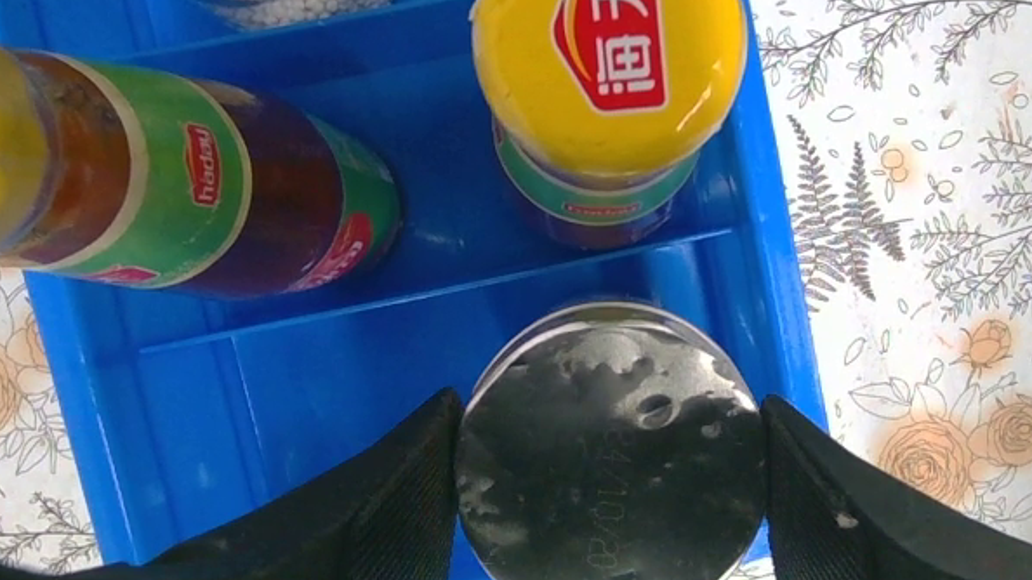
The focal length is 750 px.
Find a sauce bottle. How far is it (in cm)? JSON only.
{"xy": [610, 18], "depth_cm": 8.6}
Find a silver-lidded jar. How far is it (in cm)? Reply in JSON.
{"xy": [610, 452], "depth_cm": 13.0}
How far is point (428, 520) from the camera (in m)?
0.11
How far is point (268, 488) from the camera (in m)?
0.28
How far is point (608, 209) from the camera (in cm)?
13.4
